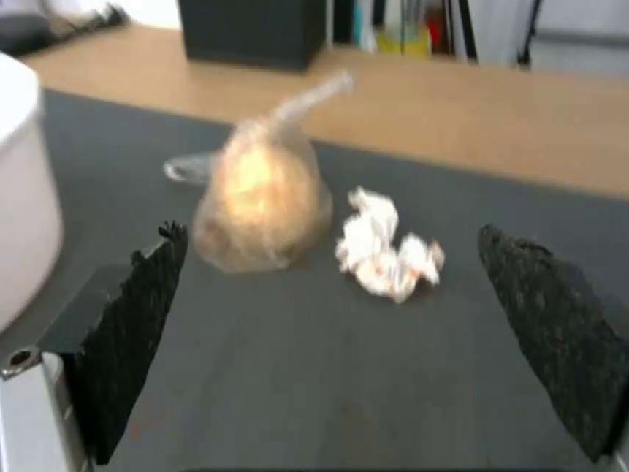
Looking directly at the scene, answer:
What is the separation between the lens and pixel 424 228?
297 millimetres

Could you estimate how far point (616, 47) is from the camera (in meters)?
2.62

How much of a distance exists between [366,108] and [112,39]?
1.624 ft

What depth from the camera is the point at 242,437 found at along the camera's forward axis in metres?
0.19

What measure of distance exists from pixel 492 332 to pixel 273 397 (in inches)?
5.65

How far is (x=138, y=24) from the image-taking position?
695 mm

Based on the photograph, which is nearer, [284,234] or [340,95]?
[284,234]

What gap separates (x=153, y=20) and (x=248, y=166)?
59.2 cm

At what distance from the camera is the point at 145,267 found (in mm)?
95

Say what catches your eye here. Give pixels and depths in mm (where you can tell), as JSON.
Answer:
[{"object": "knotted clear bag", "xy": [261, 193]}, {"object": "crumpled tissue", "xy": [386, 255], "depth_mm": 247}]

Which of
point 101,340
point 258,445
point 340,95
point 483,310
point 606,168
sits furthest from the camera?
point 340,95

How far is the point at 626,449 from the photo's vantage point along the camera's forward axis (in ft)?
0.24

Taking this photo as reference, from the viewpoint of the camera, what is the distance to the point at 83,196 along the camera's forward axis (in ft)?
1.04

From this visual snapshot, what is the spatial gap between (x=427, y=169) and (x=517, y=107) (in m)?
0.19

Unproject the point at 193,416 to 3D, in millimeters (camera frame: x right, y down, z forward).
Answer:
(-67, 75, 194)

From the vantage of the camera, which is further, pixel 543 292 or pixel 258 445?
pixel 258 445

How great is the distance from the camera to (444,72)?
520 mm

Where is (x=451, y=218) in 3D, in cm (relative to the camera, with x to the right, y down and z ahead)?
(11.7, -1.1, 30.5)
